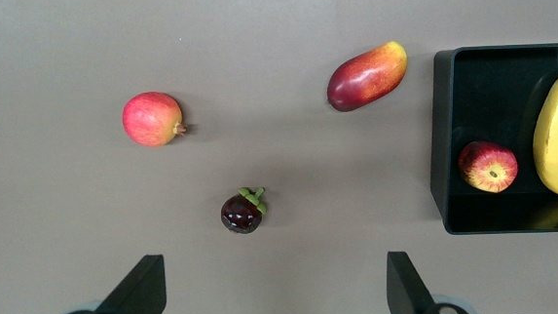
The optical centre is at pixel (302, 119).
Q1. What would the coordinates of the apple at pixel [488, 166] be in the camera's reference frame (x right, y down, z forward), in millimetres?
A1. 251, 63, 505

